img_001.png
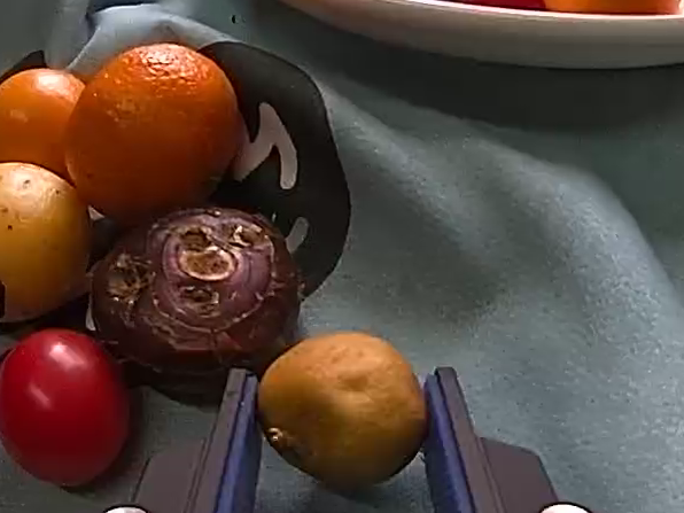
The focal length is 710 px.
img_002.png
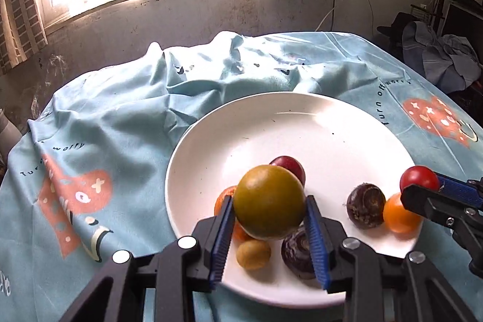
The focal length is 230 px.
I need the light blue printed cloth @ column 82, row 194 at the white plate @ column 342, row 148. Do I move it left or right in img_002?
right
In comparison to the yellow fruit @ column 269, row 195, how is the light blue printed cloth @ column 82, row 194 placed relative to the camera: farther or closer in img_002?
farther
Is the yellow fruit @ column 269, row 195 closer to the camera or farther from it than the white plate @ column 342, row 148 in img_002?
closer
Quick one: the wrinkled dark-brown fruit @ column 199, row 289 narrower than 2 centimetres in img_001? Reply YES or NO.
NO
